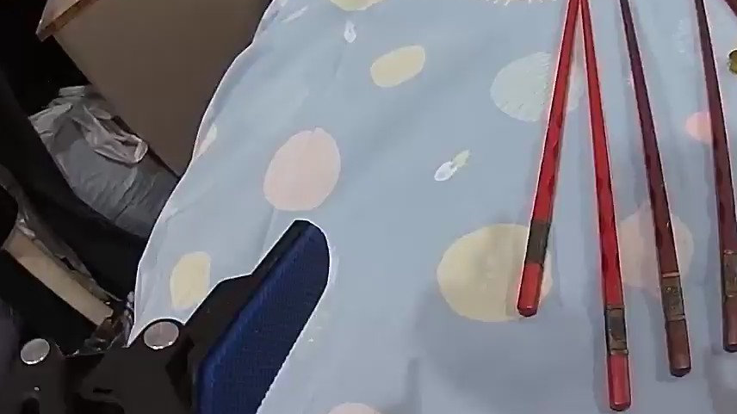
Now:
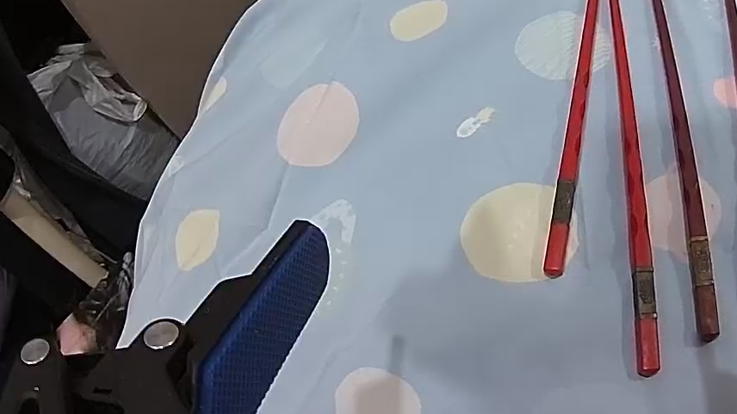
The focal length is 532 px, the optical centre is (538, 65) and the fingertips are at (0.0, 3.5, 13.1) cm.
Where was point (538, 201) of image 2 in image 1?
[512, 241]
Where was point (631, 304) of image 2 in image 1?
[603, 341]
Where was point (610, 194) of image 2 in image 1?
[582, 234]
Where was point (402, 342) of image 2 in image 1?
[383, 377]
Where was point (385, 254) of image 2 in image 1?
[367, 292]
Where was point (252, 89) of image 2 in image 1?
[241, 136]
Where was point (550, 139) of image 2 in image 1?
[524, 180]
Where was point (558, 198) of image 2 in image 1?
[531, 238]
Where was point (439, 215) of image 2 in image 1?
[417, 254]
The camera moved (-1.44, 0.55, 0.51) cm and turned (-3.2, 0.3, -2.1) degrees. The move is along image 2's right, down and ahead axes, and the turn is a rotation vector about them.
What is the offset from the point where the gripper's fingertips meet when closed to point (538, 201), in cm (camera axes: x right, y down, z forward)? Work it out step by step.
Same point in image 1: (512, 241)
Lens distortion: small
With the camera's turn undone = (512, 241) rotated by (3.2, -0.3, 2.1) degrees = (504, 208)
Shift in x = 504 - 538 = -34 px
Pixels from centre = 504 - 538 = -34 px
Depth = (focal length × move right - pixels from centre × move ahead) / shift = (532 × (-1.44) - (-34) × 0.51) / (-34) = (-766.08 - (-17.34)) / (-34) = -748.74 / (-34) = 22.0 cm
Right of the camera ≈ 0.0 cm
Down from the camera ≈ 5.8 cm
From the fingertips = (right, down, depth) - fingertips = (0.0, 5.8, 22.0) - (0.0, 3.5, 13.1) = (0.0, 2.3, 8.9) cm
Between the fingers? no
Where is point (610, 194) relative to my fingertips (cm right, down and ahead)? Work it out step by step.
Same point in image 1: (582, 234)
Lens distortion: small
With the camera's turn undone = (582, 234) rotated by (3.2, -0.3, 2.1) degrees = (573, 203)
Shift in x = 573 - 610 = -37 px
Pixels from centre = 573 - 538 = 35 px
Depth = (focal length × move right - pixels from centre × move ahead) / shift = (532 × (-1.44) - 35 × 0.51) / (-37) = (-766.08 - 17.85) / (-37) = -783.93 / (-37) = 21.2 cm
Right of the camera ≈ 2.9 cm
Down from the camera ≈ 5.3 cm
From the fingertips = (right, down, depth) - fingertips = (2.9, 5.3, 21.2) - (0.0, 3.5, 13.1) = (2.9, 1.8, 8.1) cm
Between the fingers? no
